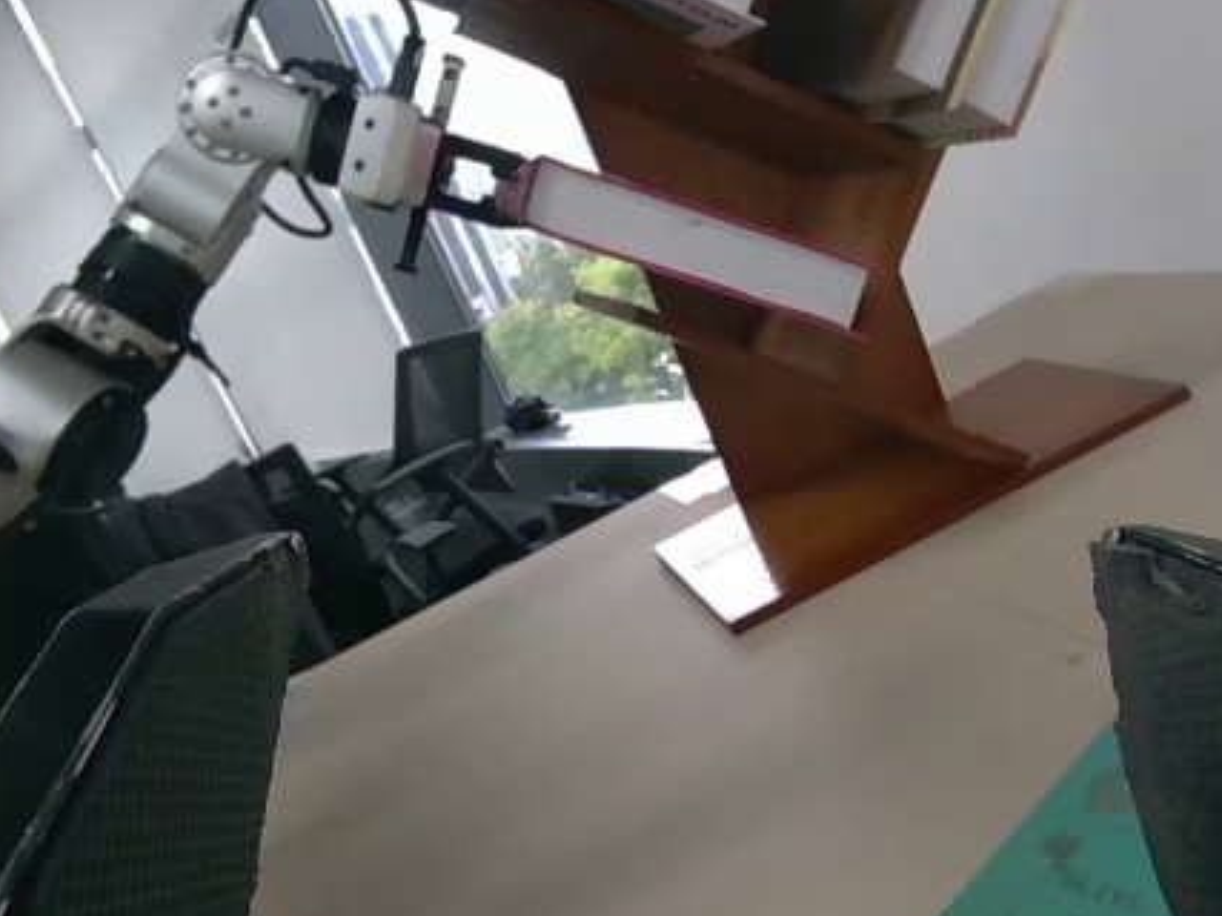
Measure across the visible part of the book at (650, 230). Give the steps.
True span ≈ 16.3 cm
Endpoints: (515, 185), (860, 300)
Span in the image = √((860 - 515)² + (300 - 185)²) = 364 px
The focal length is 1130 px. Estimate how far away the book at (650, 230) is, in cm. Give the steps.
Depth = focal length × true span / span in the image = 1130 × 16.3 / 364 = 50.6 cm
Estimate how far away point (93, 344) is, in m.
0.54
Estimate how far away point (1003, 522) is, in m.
0.56
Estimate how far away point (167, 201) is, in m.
0.55
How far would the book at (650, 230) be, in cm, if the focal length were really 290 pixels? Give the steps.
Depth = focal length × true span / span in the image = 290 × 16.3 / 364 = 13.0 cm
